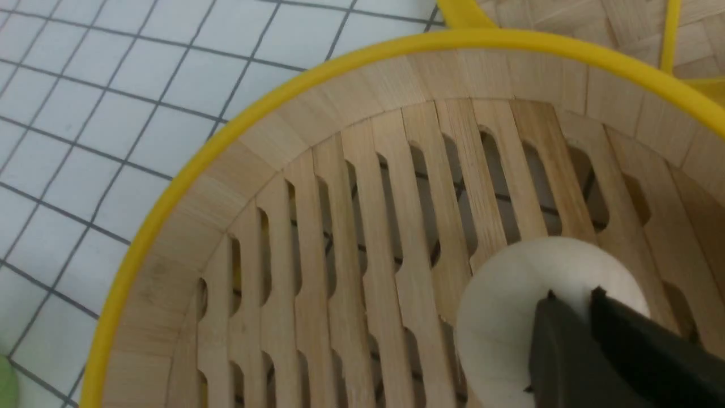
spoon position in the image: no spoon visible
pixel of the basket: 350,238
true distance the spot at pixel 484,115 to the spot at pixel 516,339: 4.1 inches
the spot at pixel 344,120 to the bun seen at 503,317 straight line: 4.6 inches
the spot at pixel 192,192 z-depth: 7.5 inches
